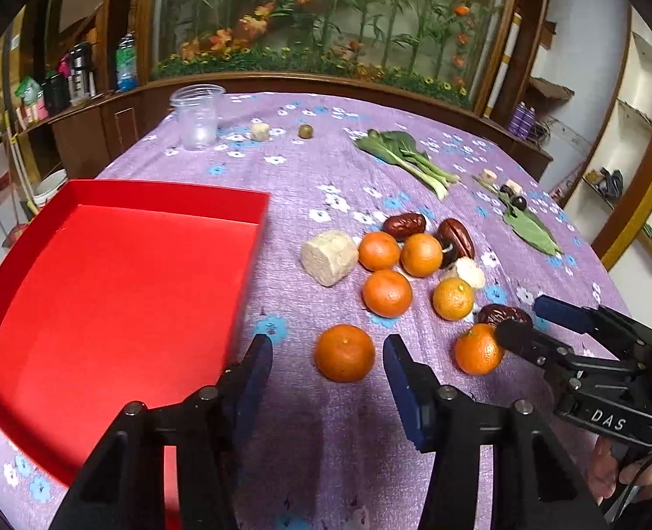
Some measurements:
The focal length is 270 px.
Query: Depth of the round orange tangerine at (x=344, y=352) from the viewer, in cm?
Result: 13.7 cm
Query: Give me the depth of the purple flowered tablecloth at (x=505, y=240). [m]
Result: 0.287 m
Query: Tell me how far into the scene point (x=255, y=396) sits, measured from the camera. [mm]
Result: 85 mm
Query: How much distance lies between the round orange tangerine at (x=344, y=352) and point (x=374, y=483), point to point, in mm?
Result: 78 mm
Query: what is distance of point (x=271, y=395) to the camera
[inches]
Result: 5.4 in
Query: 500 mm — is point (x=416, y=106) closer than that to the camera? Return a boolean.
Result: false
